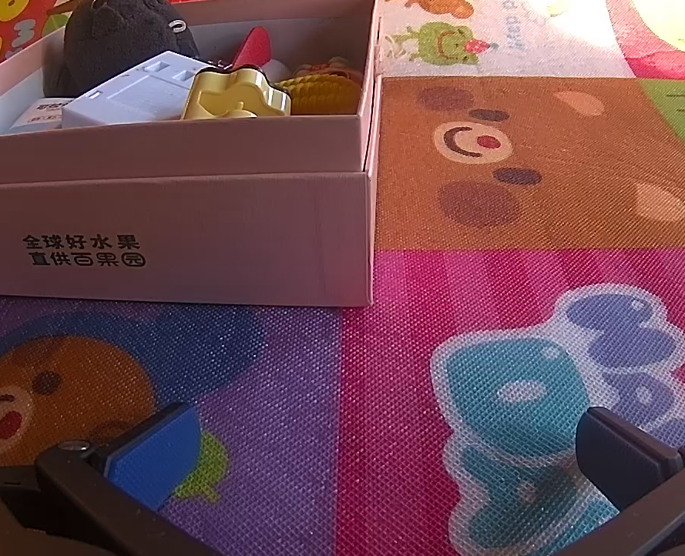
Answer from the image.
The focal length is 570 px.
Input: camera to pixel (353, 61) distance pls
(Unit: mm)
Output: ~321 millimeters
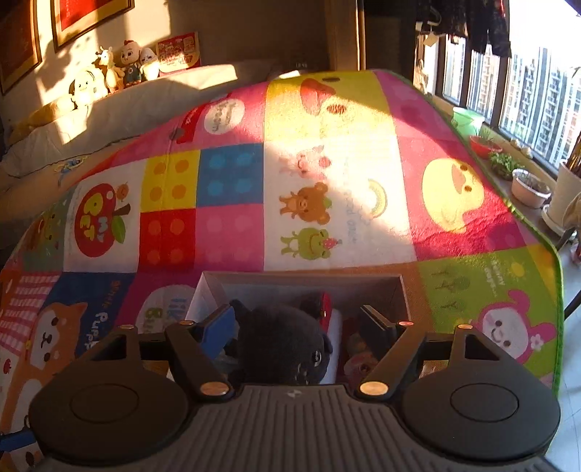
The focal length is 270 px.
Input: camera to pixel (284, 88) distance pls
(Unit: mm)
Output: ~419 millimeters
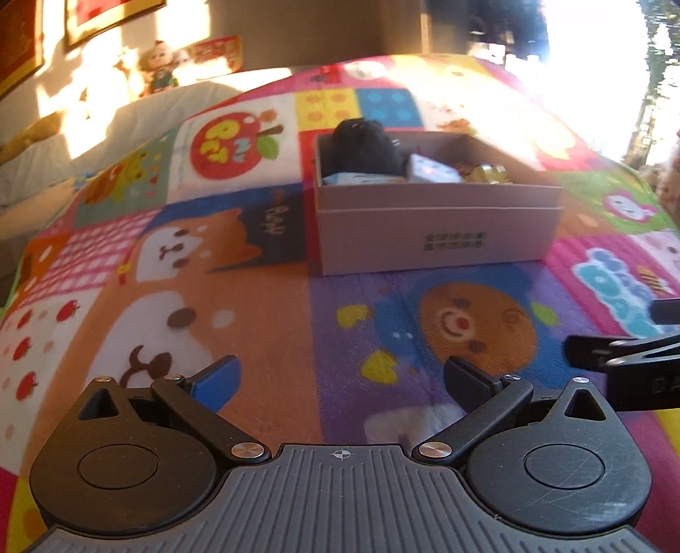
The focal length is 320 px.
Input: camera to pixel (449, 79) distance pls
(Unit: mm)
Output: ~499 millimeters
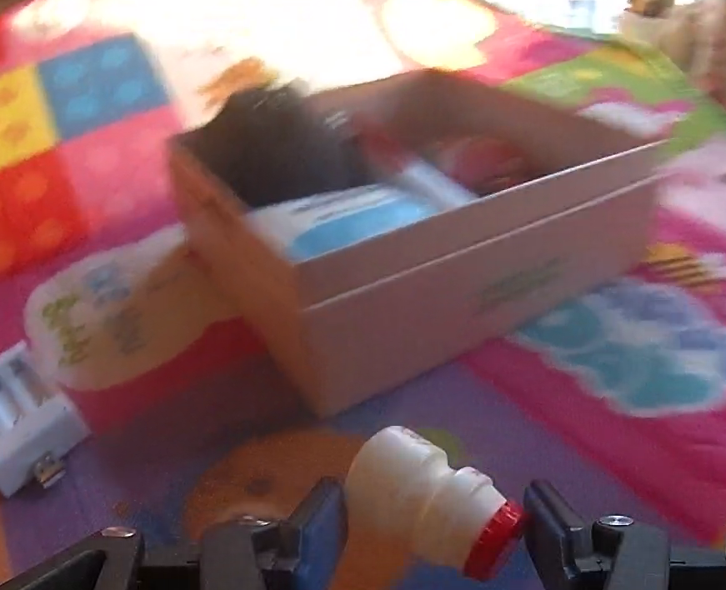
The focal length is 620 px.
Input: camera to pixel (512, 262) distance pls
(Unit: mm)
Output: ~254 millimeters
